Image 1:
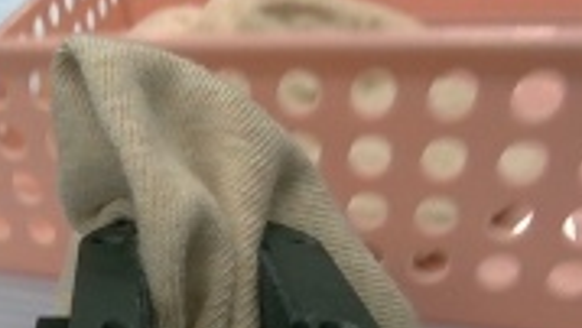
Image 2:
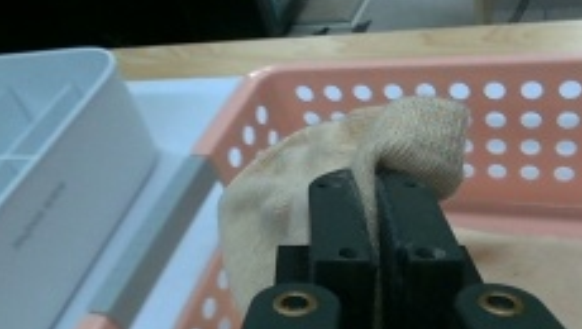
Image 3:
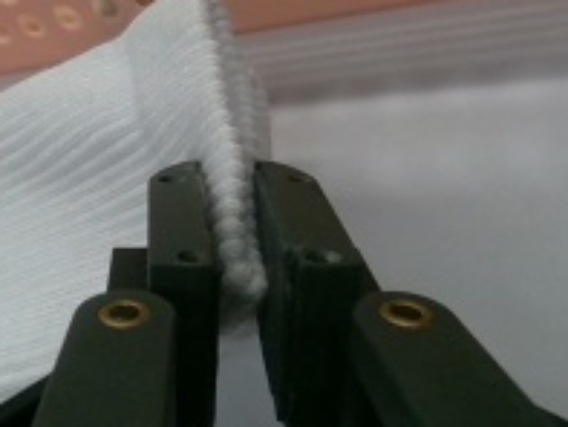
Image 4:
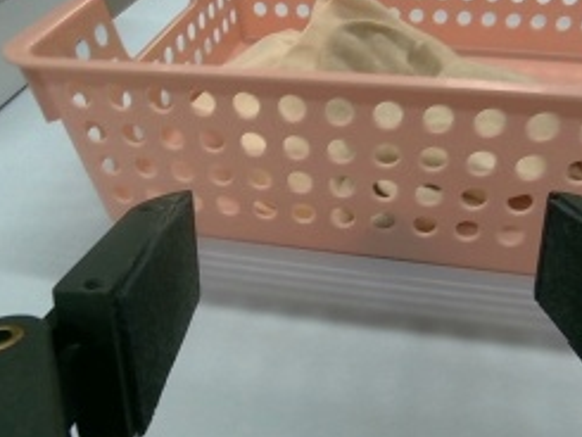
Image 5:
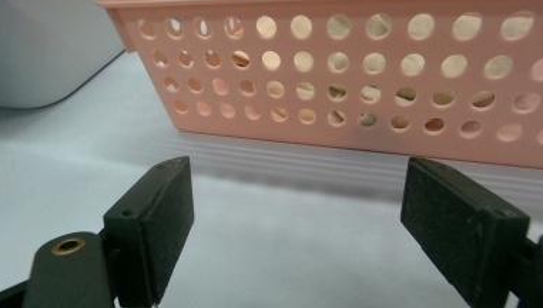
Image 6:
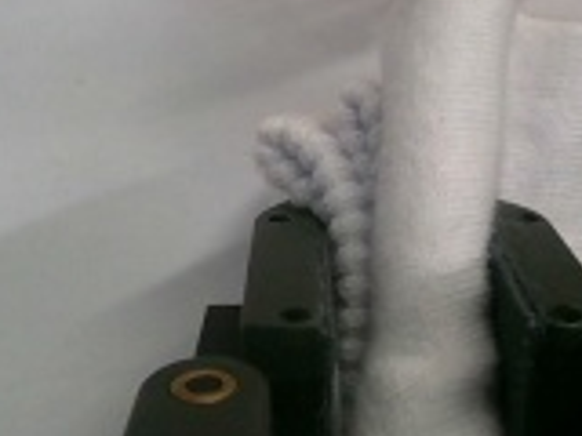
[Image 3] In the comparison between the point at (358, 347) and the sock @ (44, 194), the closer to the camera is the point at (358, 347).
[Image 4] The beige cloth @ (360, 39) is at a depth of 26 centimetres.
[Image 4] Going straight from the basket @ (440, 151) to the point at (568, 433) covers 9 centimetres.
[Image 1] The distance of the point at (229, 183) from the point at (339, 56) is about 5 centimetres.
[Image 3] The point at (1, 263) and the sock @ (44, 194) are 2 centimetres apart.
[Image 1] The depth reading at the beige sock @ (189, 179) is 10 centimetres.
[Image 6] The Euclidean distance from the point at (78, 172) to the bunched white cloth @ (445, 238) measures 6 centimetres.
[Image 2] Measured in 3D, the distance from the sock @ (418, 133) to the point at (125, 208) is 27 centimetres.
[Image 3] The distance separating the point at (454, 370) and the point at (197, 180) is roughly 5 centimetres.
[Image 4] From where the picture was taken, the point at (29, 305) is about 20 centimetres away.
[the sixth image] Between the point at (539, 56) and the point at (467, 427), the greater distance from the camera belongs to the point at (539, 56).
